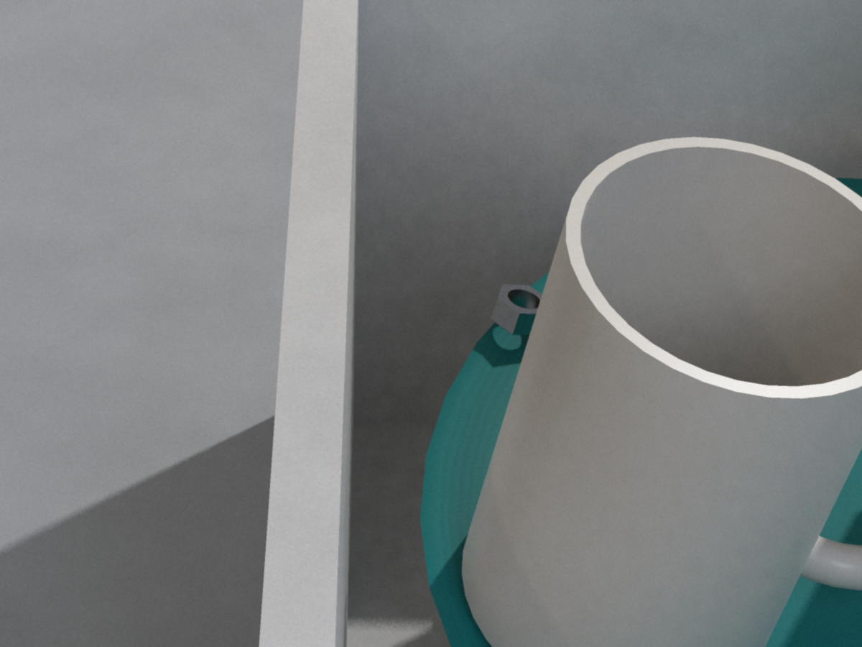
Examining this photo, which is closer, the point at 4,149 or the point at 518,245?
the point at 518,245

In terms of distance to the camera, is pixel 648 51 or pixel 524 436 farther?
pixel 648 51

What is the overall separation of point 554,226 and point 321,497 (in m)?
0.23

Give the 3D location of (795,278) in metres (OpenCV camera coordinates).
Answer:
(0.079, -0.010, 0.492)

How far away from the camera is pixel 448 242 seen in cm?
65.0

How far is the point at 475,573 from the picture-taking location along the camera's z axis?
0.51 m

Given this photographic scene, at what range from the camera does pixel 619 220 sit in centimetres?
48.2

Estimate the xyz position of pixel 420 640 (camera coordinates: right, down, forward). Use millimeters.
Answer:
(-3, 87, 628)

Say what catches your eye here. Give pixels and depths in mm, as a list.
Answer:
- nut (516,308): 570 mm

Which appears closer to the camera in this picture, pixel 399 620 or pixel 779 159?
pixel 779 159

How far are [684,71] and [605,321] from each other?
0.633 ft

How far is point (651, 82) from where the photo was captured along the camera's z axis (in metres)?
0.61

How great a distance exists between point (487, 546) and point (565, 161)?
0.16 meters

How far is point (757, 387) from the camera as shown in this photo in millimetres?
429

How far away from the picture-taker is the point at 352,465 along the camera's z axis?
68.0 centimetres

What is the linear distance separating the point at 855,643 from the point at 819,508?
0.07 metres

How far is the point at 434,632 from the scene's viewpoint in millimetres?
631

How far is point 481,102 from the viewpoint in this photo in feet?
2.03
